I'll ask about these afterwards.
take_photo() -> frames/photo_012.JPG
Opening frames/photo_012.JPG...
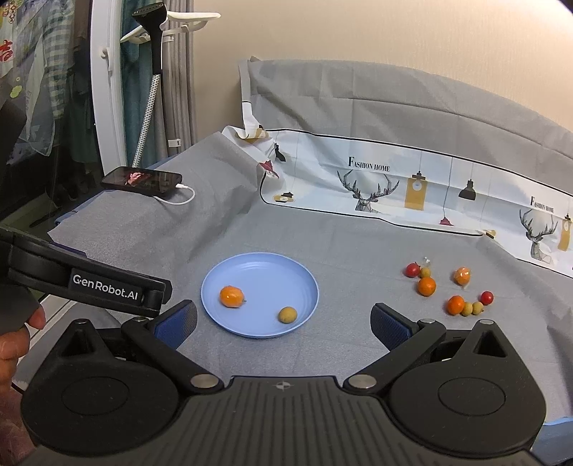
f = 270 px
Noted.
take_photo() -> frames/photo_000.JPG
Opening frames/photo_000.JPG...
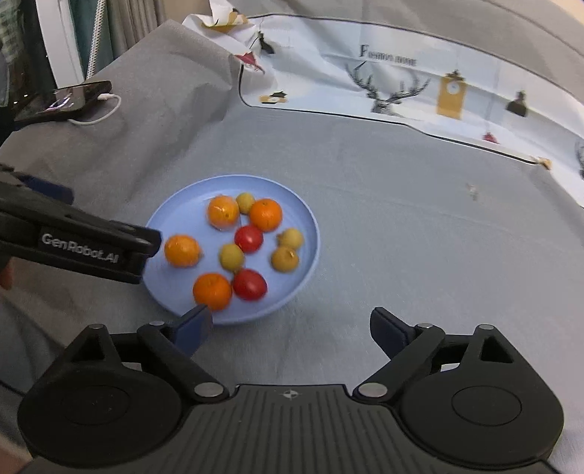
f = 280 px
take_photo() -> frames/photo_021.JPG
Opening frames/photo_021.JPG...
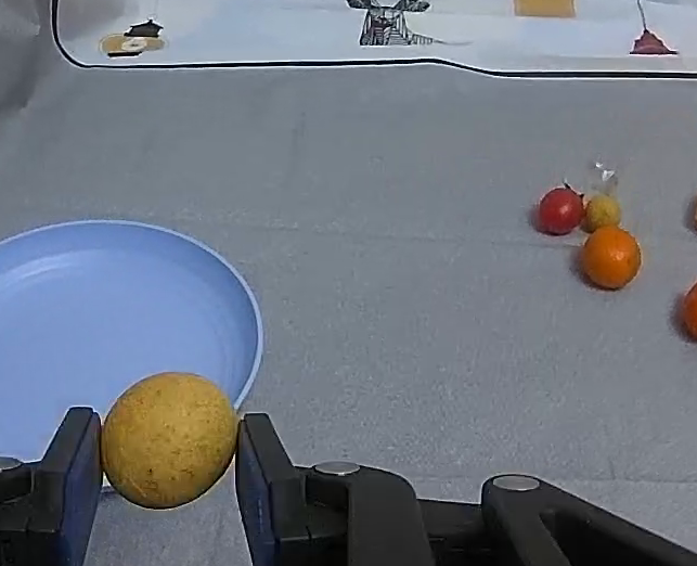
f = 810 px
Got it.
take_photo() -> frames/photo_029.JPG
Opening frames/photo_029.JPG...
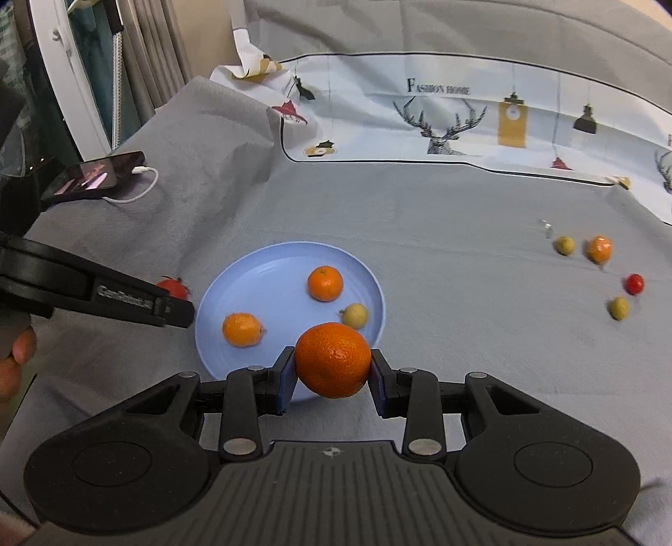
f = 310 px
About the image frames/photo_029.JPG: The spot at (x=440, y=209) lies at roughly 43.2 centimeters from the camera.
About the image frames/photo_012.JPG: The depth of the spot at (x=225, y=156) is 60.4 centimeters.
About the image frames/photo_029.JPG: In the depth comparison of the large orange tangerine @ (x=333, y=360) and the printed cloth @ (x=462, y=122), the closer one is the large orange tangerine.
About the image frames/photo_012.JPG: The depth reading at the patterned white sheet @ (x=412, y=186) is 72.4 centimeters.
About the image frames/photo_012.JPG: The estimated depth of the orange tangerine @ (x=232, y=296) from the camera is 42.1 centimeters.
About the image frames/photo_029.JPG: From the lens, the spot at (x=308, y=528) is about 3.7 centimeters away.
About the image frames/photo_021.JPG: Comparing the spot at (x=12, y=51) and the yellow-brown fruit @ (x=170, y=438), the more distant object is the spot at (x=12, y=51).
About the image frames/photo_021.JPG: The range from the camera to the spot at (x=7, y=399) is 40.0 centimeters.
